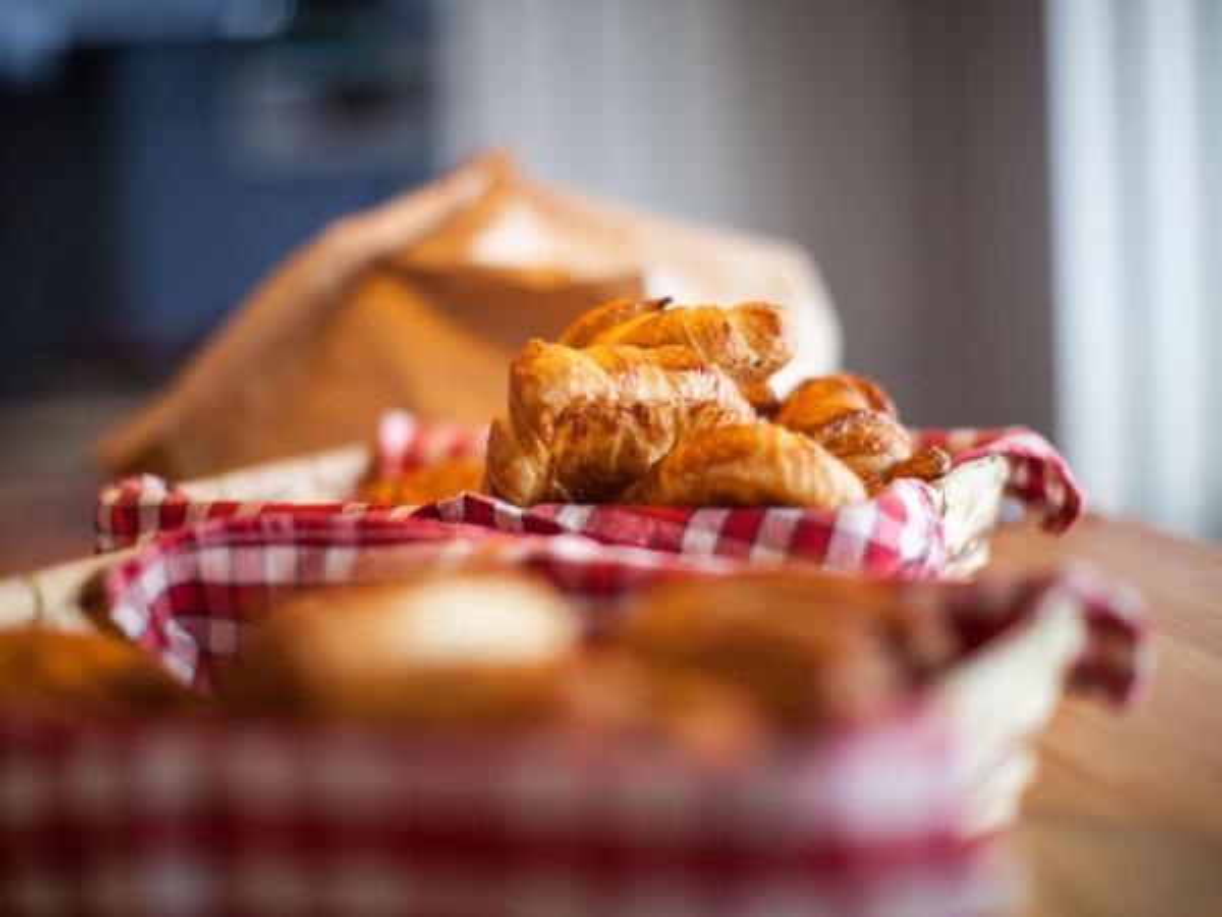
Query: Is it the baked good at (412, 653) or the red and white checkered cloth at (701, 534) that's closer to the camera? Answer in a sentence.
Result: Comparing the baked good at (412, 653) and the red and white checkered cloth at (701, 534), the smaller distance from the camera belongs to the baked good.
